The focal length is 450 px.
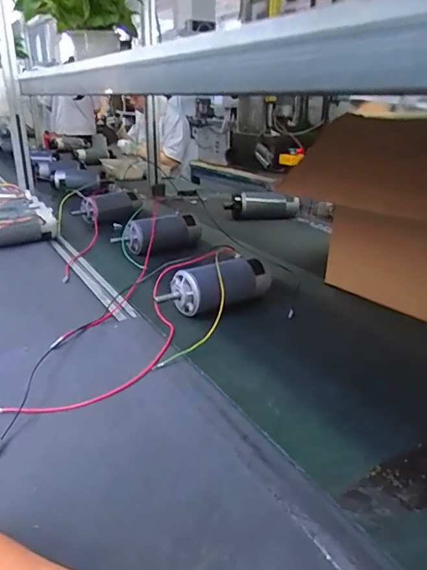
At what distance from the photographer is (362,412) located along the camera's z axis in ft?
1.869

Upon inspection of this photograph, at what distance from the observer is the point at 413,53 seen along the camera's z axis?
0.916 feet

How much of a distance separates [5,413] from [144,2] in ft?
4.694

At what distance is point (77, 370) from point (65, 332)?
0.102 m

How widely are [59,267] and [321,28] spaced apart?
84.6 centimetres

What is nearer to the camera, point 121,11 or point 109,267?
point 109,267

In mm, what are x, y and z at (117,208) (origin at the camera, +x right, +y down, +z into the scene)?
(-312, -251, 1471)

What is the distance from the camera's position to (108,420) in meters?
0.550

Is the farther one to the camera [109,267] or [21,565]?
[109,267]

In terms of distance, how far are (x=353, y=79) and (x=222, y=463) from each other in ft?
1.233

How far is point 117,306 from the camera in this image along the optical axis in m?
0.846

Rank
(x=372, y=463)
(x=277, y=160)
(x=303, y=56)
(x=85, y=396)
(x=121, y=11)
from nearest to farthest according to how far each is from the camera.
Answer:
1. (x=303, y=56)
2. (x=372, y=463)
3. (x=85, y=396)
4. (x=121, y=11)
5. (x=277, y=160)

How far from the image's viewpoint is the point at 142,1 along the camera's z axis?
4.829 feet

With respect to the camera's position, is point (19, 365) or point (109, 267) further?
point (109, 267)

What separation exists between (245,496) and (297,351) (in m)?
0.307

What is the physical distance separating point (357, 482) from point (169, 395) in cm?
24.5

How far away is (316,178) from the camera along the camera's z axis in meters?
0.781

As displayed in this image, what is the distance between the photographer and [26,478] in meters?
0.469

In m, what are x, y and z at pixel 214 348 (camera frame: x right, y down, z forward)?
(0.002, 0.098, 0.702)

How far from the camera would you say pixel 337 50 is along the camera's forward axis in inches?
13.02

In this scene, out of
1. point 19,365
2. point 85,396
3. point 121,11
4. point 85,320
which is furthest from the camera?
point 121,11

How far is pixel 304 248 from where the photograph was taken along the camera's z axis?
130.0 cm

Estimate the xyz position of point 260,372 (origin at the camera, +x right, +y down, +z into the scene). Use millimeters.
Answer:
(67, 125, 640)
